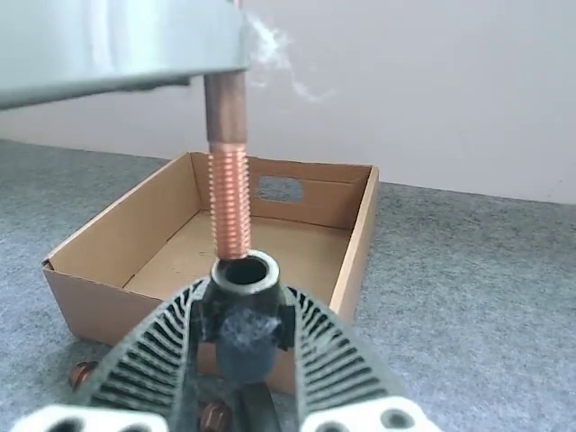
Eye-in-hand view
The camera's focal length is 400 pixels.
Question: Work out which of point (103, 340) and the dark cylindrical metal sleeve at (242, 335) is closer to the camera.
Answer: the dark cylindrical metal sleeve at (242, 335)

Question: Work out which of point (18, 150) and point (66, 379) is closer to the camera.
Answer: point (66, 379)

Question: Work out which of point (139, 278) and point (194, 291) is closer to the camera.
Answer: point (194, 291)

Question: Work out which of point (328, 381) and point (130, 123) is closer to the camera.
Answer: point (328, 381)

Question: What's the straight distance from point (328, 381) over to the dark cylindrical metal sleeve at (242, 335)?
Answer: roughly 2.8 cm

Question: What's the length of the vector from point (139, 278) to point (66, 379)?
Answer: roughly 9.1 cm

